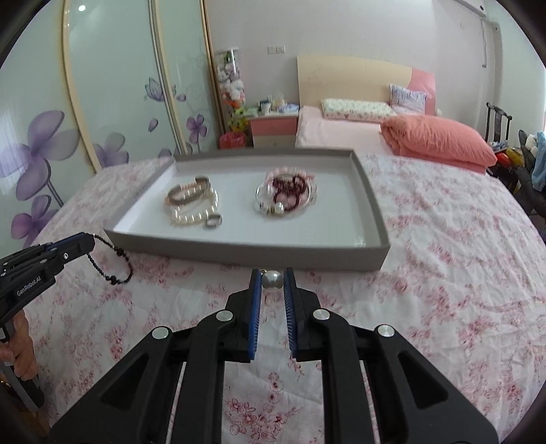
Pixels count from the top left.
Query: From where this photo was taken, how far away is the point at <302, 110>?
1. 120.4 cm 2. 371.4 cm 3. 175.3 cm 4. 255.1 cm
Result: 3
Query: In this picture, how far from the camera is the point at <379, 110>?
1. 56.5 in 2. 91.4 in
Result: 1
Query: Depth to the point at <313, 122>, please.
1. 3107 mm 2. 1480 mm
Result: 2
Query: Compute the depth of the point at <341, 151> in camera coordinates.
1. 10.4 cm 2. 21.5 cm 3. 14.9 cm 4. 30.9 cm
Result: 4
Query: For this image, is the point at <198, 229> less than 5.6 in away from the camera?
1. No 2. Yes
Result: 1
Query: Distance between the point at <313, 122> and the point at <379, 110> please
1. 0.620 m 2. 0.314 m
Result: 1
